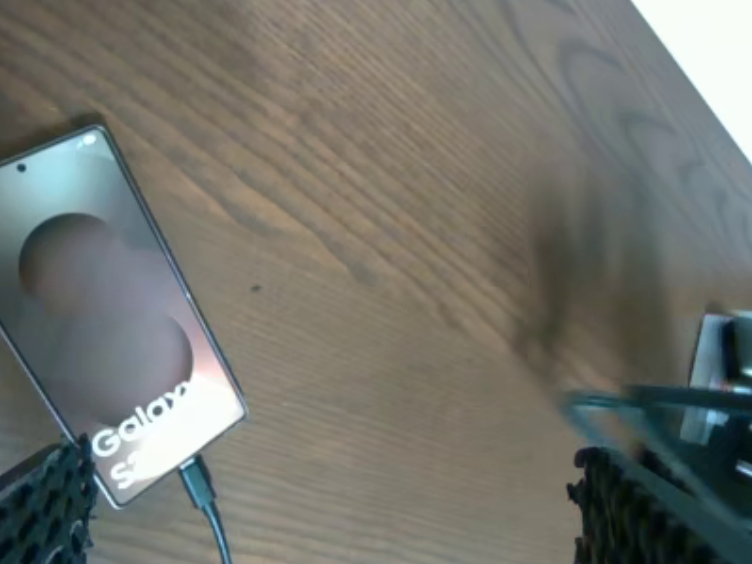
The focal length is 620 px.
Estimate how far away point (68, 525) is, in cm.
8.5
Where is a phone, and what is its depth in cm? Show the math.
Position in the image: (48, 227)
Endpoints: (9, 159), (187, 457)
Size in pixels = sqrt((187 - 9)^2 + (457 - 159)^2) = 347 px
Physical size ≈ 15.8 cm
Distance = focal length * physical size / size in pixels = 620 * 15.8 / 347 = 28.2 cm
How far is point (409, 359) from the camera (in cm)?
40.7
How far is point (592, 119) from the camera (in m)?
0.531
